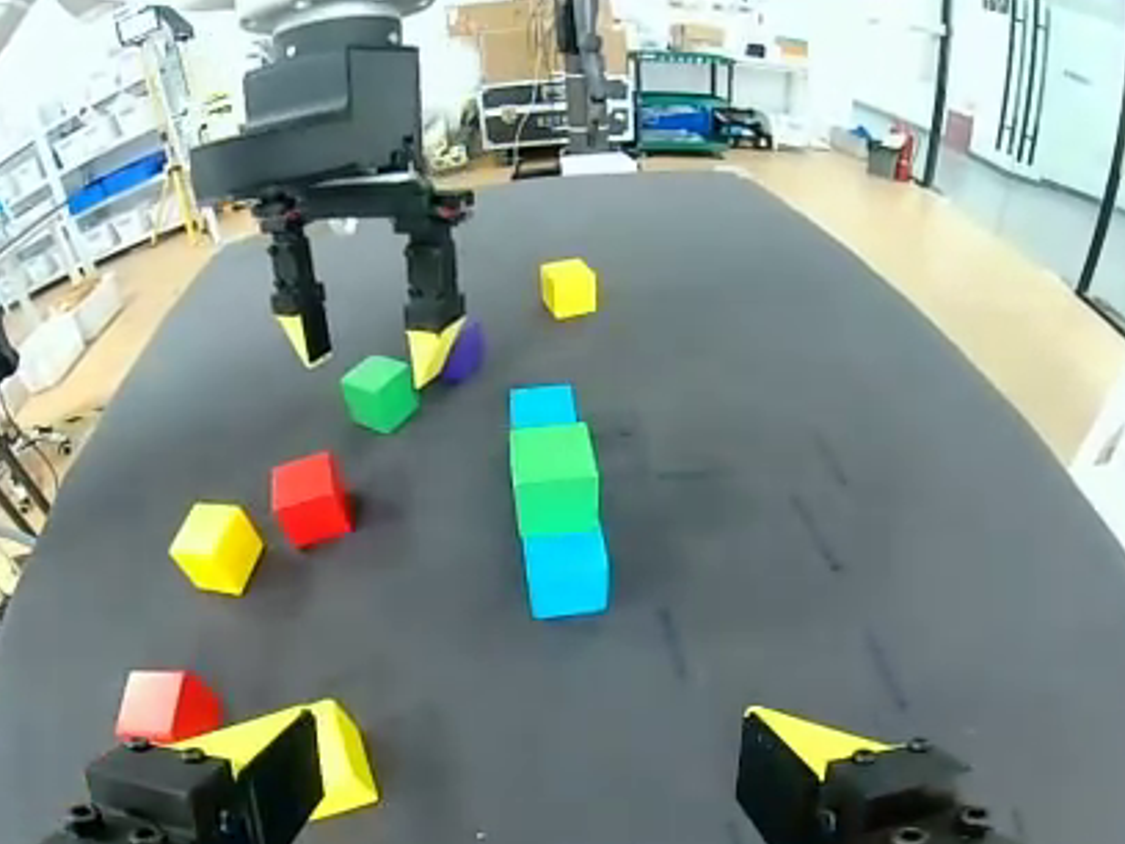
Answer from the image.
**Question:** Poking the green cube at <552, 461> so it drifts away from the yellow cube at <216, 547>: left or right side, as the camera sees it?
A: left
B: right
**Answer:** A

**Question:** If the small red cube at <307, 497> is nudged a bit to the left in the camera view, does the horizontal gap between it and the green cube at <552, 461> shrink?
A: no
B: yes
**Answer:** A

